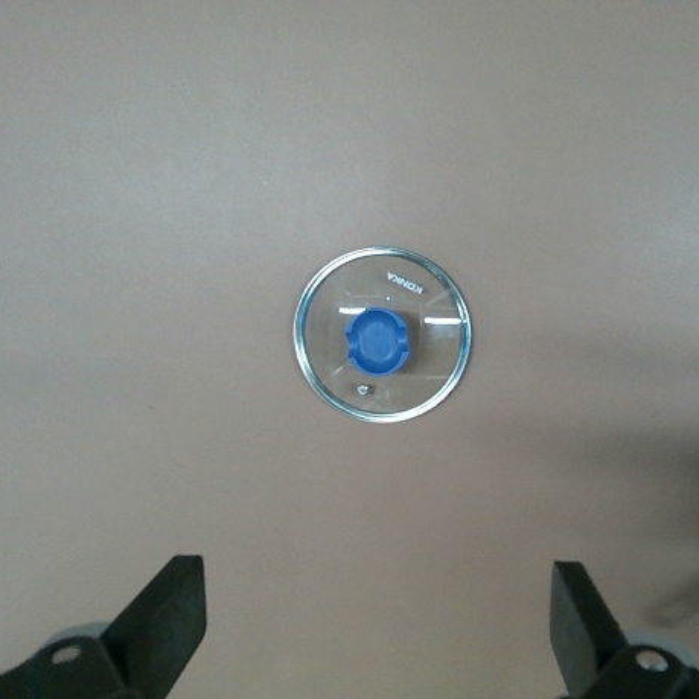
The remaining forward travel before the fingers are even with the lid seen at <383, 331> is 0.365 m.
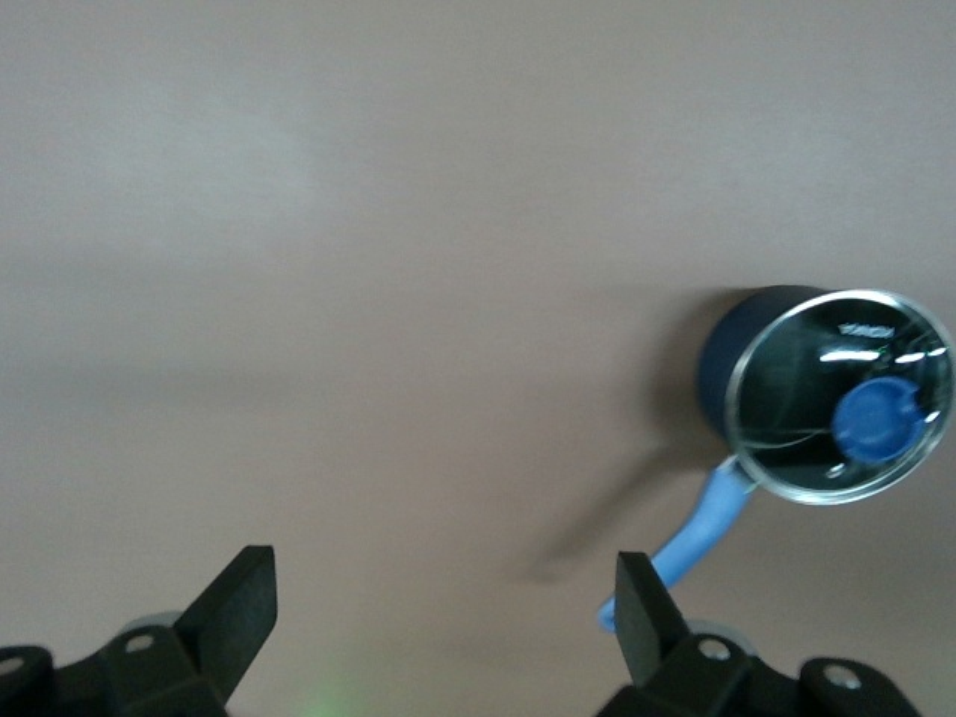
The remaining forward travel before the fingers are even with the lid seen at <841, 389> is 0.275 m.
